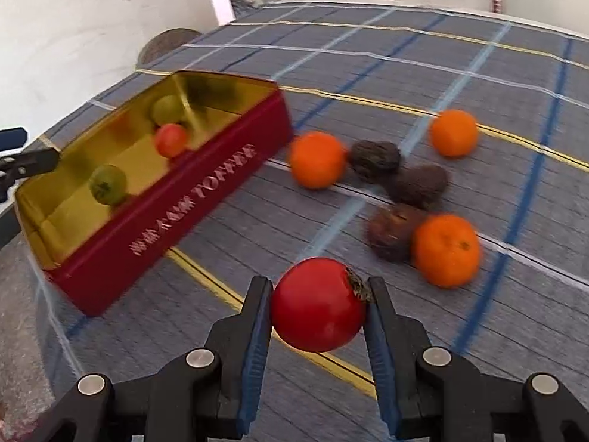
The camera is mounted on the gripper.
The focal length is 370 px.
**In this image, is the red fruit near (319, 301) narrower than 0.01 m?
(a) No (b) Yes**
(a)

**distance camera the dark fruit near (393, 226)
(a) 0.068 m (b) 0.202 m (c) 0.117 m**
(b)

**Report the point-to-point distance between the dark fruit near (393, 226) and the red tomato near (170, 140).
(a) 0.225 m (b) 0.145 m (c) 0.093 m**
(a)

